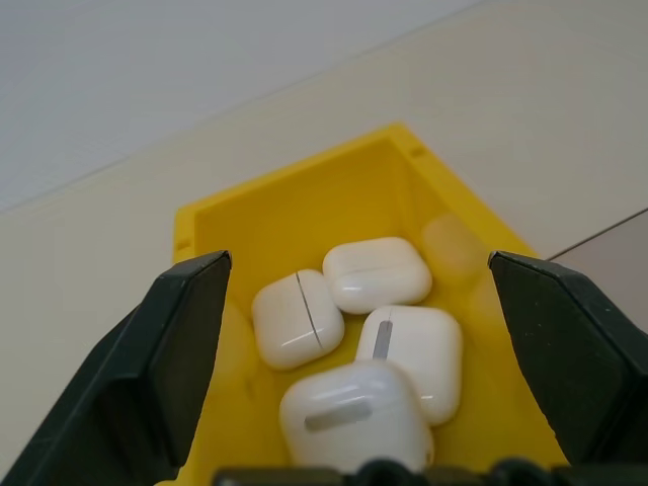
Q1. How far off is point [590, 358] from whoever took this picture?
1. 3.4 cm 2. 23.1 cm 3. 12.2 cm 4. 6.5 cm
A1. 4. 6.5 cm

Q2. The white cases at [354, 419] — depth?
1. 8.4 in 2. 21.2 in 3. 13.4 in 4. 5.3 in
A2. 4. 5.3 in

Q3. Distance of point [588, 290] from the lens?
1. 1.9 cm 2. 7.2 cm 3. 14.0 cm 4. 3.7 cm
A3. 2. 7.2 cm

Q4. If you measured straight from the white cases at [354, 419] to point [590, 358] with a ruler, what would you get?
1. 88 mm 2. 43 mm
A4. 1. 88 mm

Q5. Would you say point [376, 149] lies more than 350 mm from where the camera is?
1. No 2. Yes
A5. 1. No

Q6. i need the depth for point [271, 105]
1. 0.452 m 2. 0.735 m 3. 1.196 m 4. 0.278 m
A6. 1. 0.452 m

